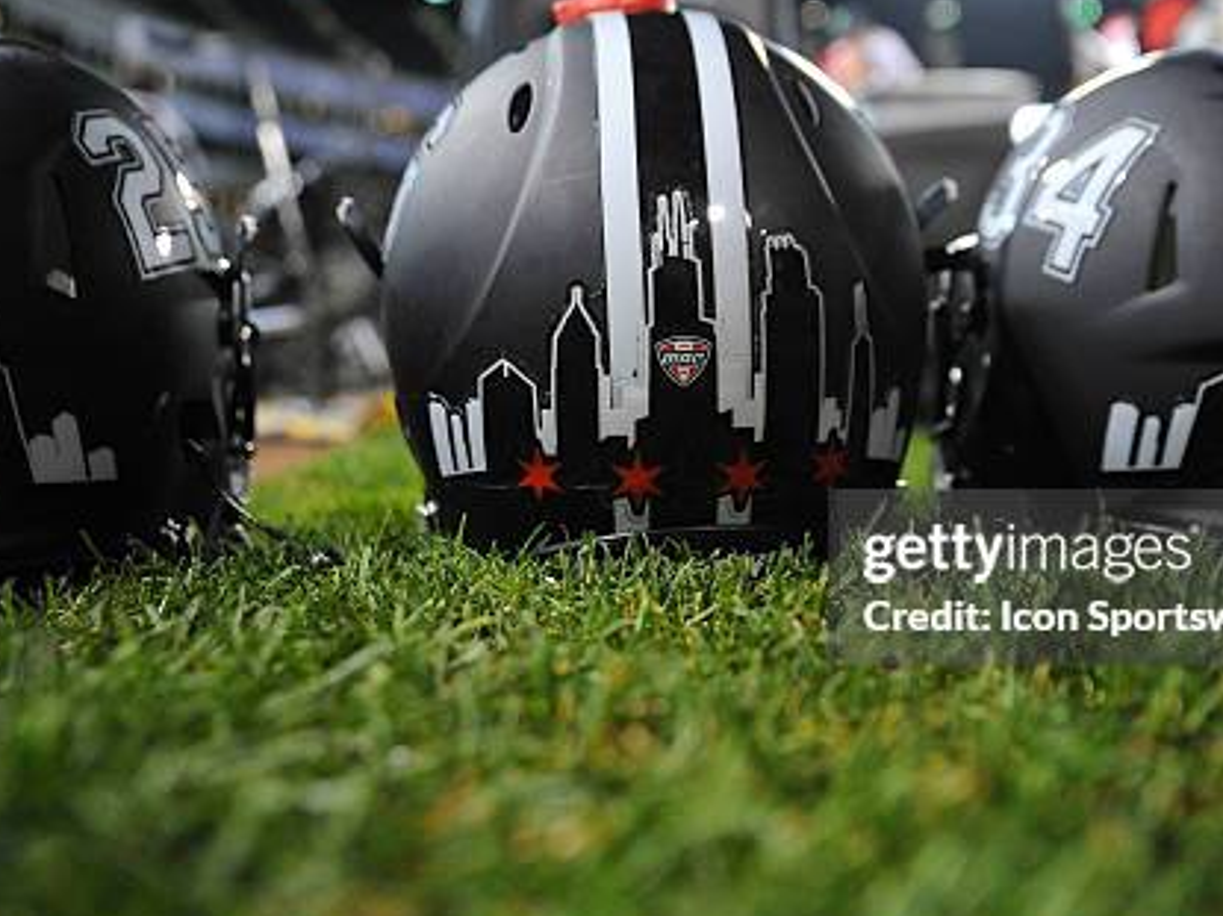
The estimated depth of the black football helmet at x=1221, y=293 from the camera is 82.8cm.
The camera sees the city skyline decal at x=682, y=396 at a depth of 80.0cm.
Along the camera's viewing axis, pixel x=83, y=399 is 82.0cm out.
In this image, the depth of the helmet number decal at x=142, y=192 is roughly 85.5cm.
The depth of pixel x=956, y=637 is 67.2cm.
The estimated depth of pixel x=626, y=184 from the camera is 80.1cm.
